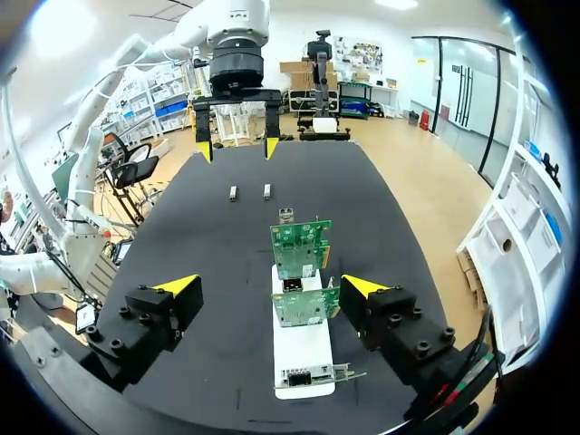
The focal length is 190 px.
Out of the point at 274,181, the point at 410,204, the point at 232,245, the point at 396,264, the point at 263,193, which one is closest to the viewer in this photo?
the point at 396,264

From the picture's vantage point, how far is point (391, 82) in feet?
9.98

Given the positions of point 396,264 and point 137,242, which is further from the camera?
point 137,242

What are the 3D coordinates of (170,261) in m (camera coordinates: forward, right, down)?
(0.344, -0.222, 0.105)

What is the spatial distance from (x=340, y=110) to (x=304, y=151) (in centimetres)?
319.1

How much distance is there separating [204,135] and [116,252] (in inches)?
46.03

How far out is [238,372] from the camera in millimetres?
191

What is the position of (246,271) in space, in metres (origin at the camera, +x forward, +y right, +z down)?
(0.321, -0.056, 0.106)

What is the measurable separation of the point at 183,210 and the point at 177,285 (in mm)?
431

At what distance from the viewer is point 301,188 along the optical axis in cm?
48.0

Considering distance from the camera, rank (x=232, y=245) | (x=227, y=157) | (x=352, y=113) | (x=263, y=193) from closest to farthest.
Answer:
(x=232, y=245) → (x=263, y=193) → (x=227, y=157) → (x=352, y=113)

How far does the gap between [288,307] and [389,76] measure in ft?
16.19

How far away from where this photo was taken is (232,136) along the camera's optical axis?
2.50 m

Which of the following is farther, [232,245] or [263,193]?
[263,193]

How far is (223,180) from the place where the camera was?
54.6cm

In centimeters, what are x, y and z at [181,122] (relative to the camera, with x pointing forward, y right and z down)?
(352.5, -212.2, -195.6)

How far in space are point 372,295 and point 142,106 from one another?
5.21 m

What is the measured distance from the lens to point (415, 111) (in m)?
3.30

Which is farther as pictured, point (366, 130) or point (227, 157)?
point (366, 130)

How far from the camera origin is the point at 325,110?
2119mm

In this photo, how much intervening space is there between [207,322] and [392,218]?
420 mm

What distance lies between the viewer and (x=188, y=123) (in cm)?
352.0

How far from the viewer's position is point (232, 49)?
0.16m
